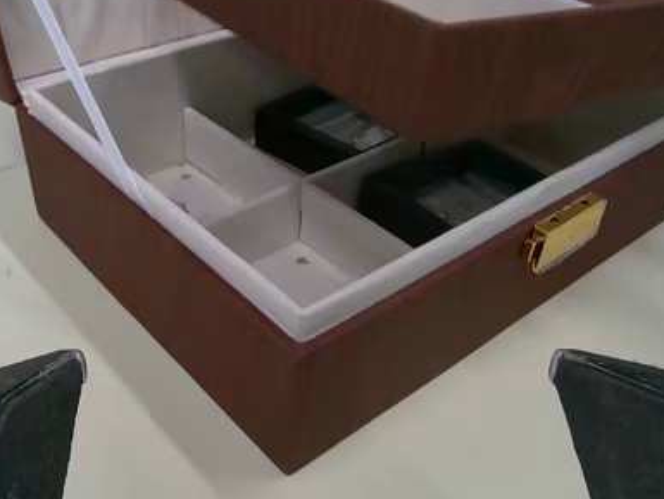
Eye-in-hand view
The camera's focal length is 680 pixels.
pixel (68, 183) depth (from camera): 9.7 inches
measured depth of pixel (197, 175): 12.3 inches
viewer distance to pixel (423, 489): 7.7 inches
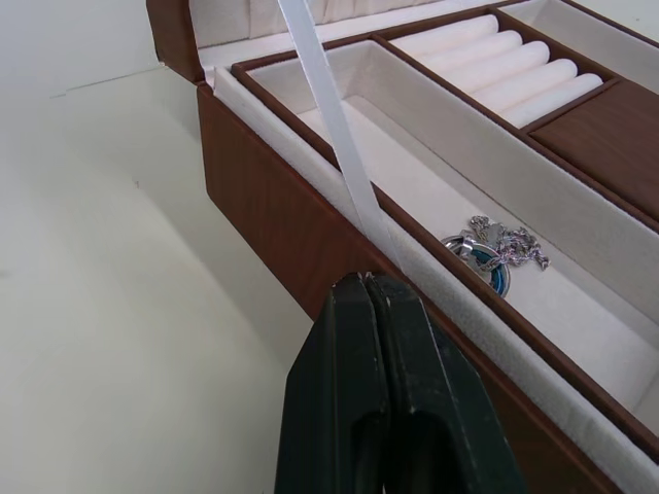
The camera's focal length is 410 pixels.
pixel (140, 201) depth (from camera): 6.8 inches
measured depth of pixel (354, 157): 4.0 inches
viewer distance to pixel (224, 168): 5.7 inches
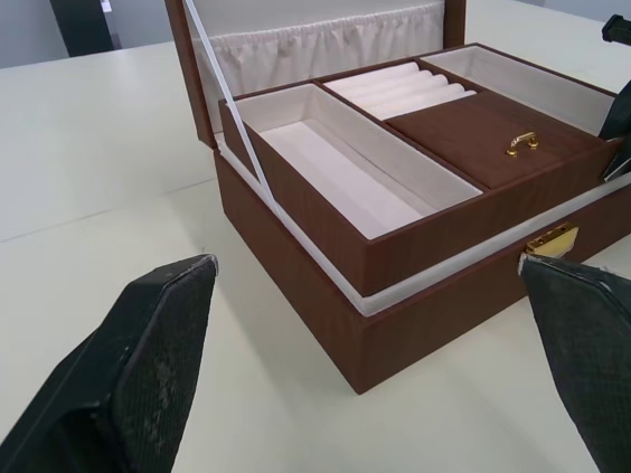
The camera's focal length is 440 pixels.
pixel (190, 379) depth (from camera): 3.3 inches
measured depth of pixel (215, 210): 12.9 inches
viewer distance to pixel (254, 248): 11.0 inches
